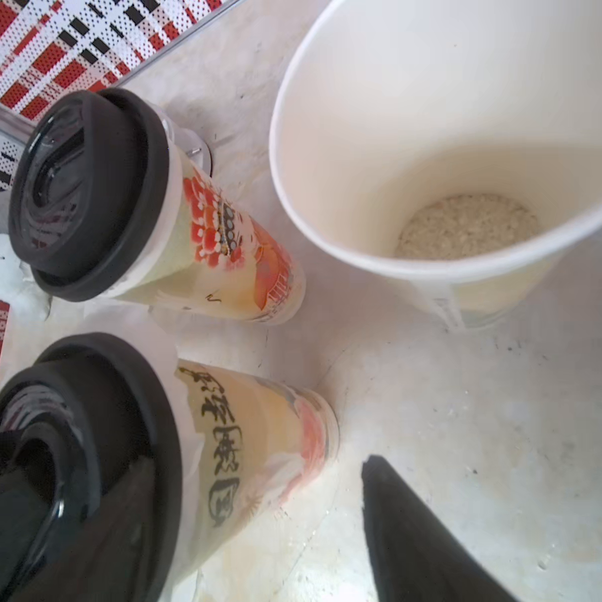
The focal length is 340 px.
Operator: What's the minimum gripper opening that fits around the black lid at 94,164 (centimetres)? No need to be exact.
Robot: It's about 6 cm across.
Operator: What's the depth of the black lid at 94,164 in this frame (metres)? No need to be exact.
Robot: Somewhere near 0.11 m.
